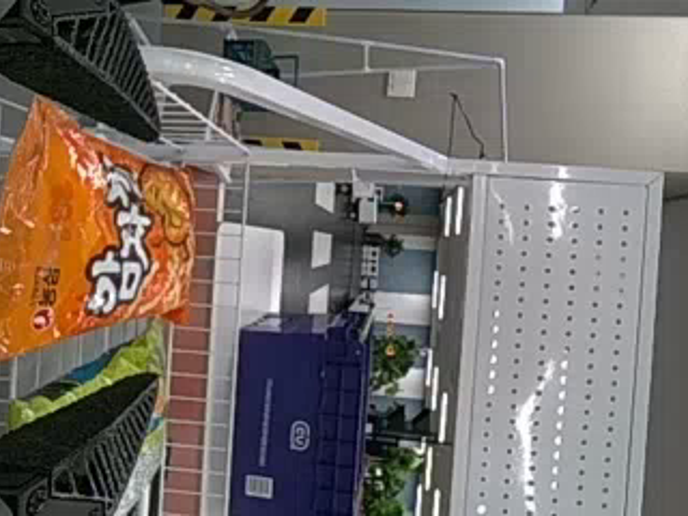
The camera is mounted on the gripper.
Question: Estimate the camera's range to the spot at [291, 416]. In feet, please.
Answer: About 3.7 ft.

Question: How much distance separates the camera from the spot at [579, 426]? In feet, please.
Answer: About 1.6 ft.

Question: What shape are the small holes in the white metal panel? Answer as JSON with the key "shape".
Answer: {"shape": "round"}

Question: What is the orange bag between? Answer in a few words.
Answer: two black gripper fingers

Question: In this image, is the orange bag near [93, 237] over 0.6 ft away from the camera? Answer yes or no.
Answer: Yes.

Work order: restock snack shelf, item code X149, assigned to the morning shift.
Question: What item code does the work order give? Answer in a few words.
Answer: X149

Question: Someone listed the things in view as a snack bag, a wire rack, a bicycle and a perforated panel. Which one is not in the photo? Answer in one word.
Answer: Bicycle

Question: So how far away from us is the spot at [241, 67] in this picture? In feet, please.
Answer: About 0.9 ft.

